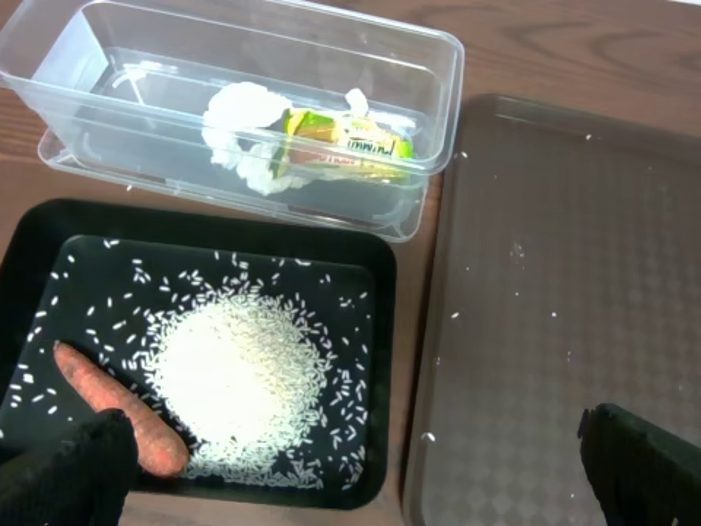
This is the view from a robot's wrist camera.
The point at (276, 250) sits 14.9 in from the camera.
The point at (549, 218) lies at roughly 16.5 in from the camera.
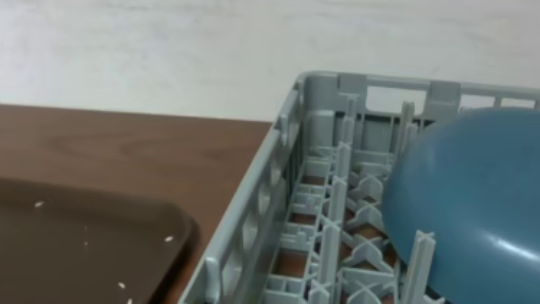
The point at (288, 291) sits 13.0 in from the camera.
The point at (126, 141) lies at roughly 22.3 in from the camera.
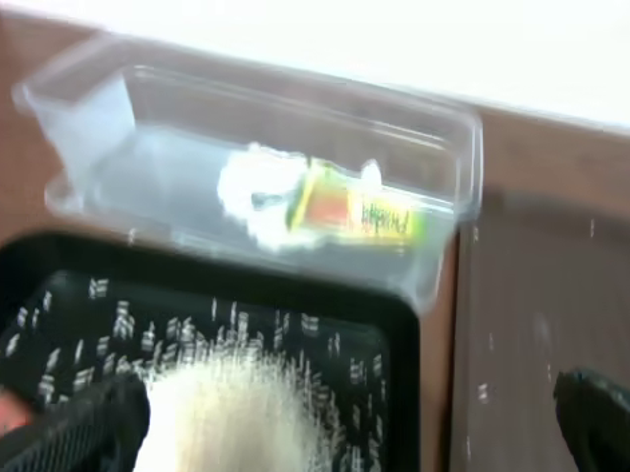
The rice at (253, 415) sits 10.4 in from the camera.
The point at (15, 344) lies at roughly 11.2 in from the camera.
